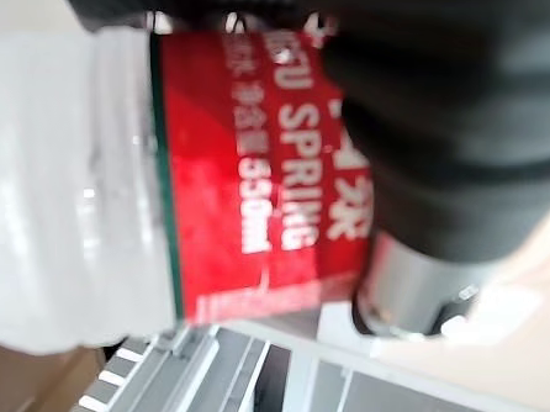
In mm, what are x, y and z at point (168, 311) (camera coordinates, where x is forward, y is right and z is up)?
(78, -22, -22)

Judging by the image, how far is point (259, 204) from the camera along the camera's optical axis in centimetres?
7.4

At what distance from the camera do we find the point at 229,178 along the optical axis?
0.07 metres

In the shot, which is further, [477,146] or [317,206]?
[317,206]

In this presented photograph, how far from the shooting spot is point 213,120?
72 mm

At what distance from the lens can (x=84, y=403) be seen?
1.077ft

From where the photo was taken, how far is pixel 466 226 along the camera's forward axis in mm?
64

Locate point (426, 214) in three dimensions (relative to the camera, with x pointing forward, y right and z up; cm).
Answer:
(6.5, 2.4, -0.2)

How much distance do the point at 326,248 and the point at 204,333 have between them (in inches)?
14.78

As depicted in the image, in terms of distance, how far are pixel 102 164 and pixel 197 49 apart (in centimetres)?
2.8

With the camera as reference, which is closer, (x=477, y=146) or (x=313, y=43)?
(x=477, y=146)

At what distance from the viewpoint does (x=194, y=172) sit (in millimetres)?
71

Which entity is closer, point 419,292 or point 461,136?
point 461,136

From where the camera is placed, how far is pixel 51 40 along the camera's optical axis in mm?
76

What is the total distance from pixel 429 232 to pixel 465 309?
2.4 centimetres

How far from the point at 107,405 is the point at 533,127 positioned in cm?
38.2

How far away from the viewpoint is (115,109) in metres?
0.07

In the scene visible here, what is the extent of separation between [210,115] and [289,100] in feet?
0.05

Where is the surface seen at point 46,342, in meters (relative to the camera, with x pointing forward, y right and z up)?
(0.075, -0.047, -0.028)

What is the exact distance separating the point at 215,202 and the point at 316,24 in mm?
47

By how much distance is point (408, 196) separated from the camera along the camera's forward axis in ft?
0.21
